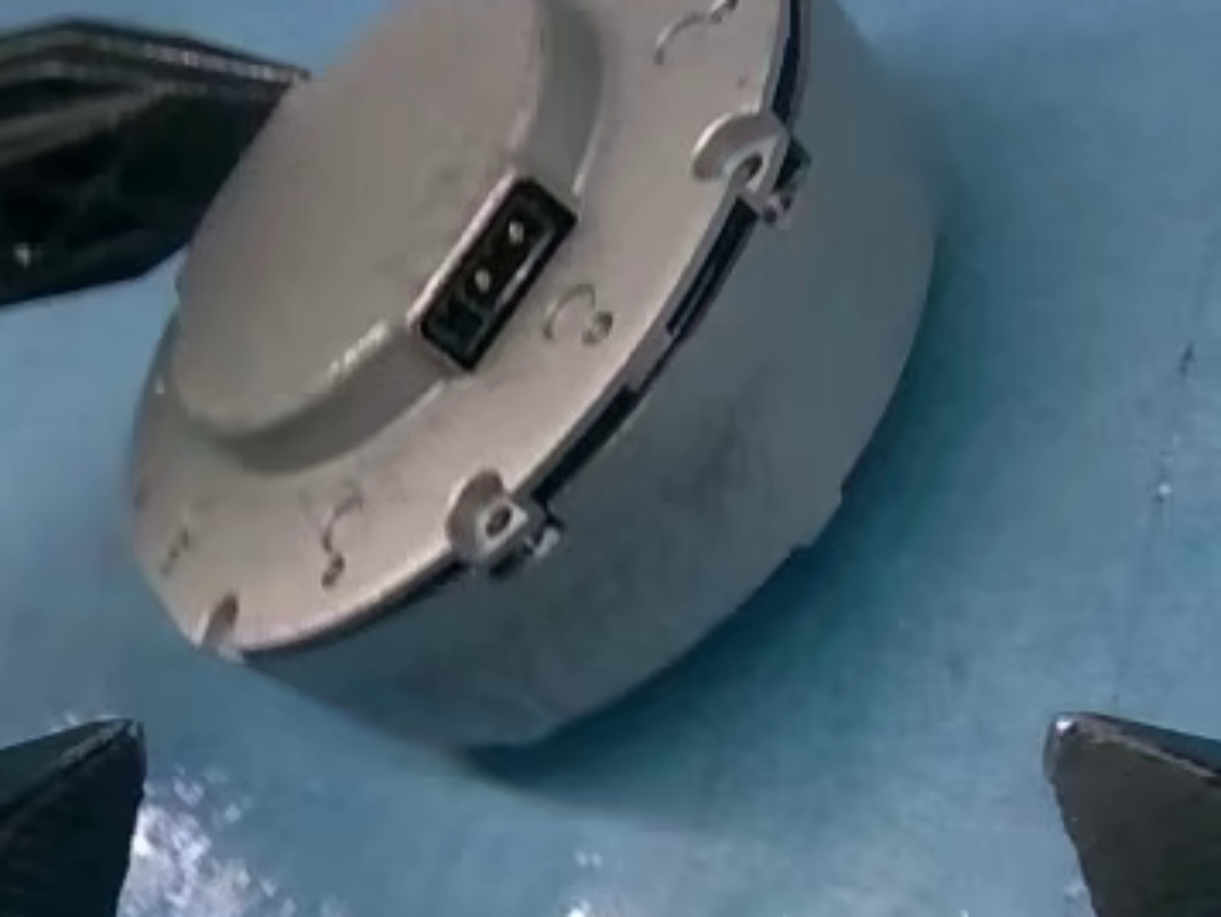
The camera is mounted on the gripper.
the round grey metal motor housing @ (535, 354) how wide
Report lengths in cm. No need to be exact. Just about 9cm.
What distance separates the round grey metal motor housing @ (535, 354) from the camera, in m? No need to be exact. Roughly 0.12m.
